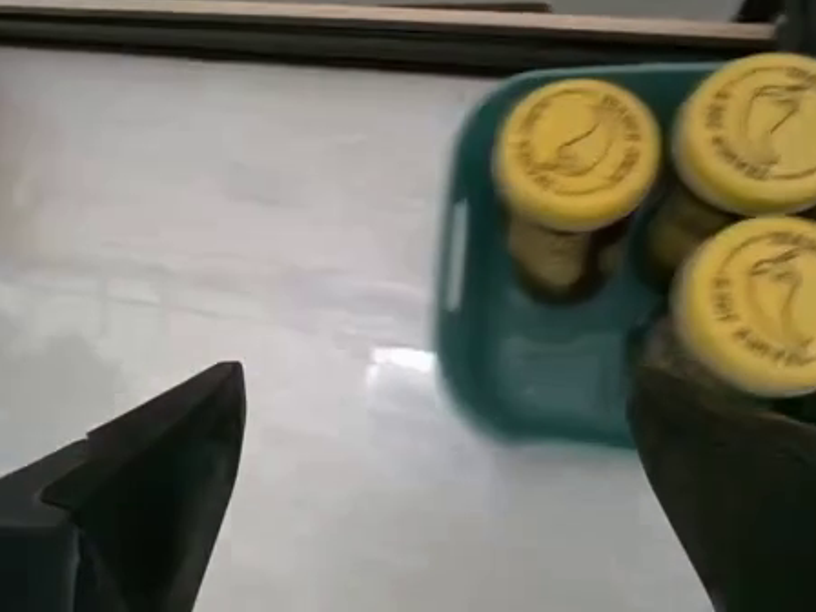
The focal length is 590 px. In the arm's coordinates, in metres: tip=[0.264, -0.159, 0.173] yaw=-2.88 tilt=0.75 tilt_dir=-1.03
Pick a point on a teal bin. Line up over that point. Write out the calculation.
Teal bin: at (532, 356)
Going straight down, the gripper lands at: (503, 453)
Gap right in the picture ≈ 0.017 m
Gap up in the picture ≈ 0.044 m
Picture right, in the arm's axes = (cos(yaw), sin(yaw)) = (cos(-2.88), sin(-2.88)) = (-0.966, -0.259)
Picture up, in the arm's axes = (-sin(yaw), cos(yaw)) = (0.259, -0.966)
Move = gap right · picture right + gap up · picture up = 0.017 · (-0.966, -0.259) + 0.044 · (0.259, -0.966) = (-0.005, -0.047) m
Goal = tip + move = (0.264, -0.159) + (-0.005, -0.047) = (0.259, -0.206) m
Length of the move = √((-0.005)² + (-0.047)²) = 0.047 m
Lined up to begin with (within 0.02 m)? 0.047 ≥ 0.02, so no
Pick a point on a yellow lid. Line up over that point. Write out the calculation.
Yellow lid: at (578, 153)
Going straight down, the gripper lands at: (503, 453)
Gap right in the picture ≈ 0.037 m
Gap up in the picture ≈ 0.084 m
Picture right, in the arm's axes = (cos(yaw), sin(yaw)) = (cos(-2.88), sin(-2.88)) = (-0.966, -0.259)
Picture up, in the arm's axes = (-sin(yaw), cos(yaw)) = (0.259, -0.966)
Move = gap right · picture right + gap up · picture up = 0.037 · (-0.966, -0.259) + 0.084 · (0.259, -0.966) = (-0.014, -0.091) m
Goal = tip + move = (0.264, -0.159) + (-0.014, -0.091) = (0.250, -0.250) m
Length of the move = √((-0.014)² + (-0.091)²) = 0.092 m
Lined up to begin with (within 0.02 m)? 0.092 ≥ 0.02, so no
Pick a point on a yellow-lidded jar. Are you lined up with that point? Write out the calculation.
Yellow-lidded jar: at (771, 130)
Going straight down, the gripper lands at: (503, 453)
Gap right in the picture ≈ 0.093 m
Gap up in the picture ≈ 0.084 m
Picture right, in the arm's axes = (cos(yaw), sin(yaw)) = (cos(-2.88), sin(-2.88)) = (-0.966, -0.259)
Picture up, in the arm's axes = (-sin(yaw), cos(yaw)) = (0.259, -0.966)
Move = gap right · picture right + gap up · picture up = 0.093 · (-0.966, -0.259) + 0.084 · (0.259, -0.966) = (-0.068, -0.105) m
Goal = tip + move = (0.264, -0.159) + (-0.068, -0.105) = (0.196, -0.264) m
Length of the move = √((-0.068)² + (-0.105)²) = 0.125 m
Lined up (within 0.02 m)? 0.125 ≥ 0.02, so no
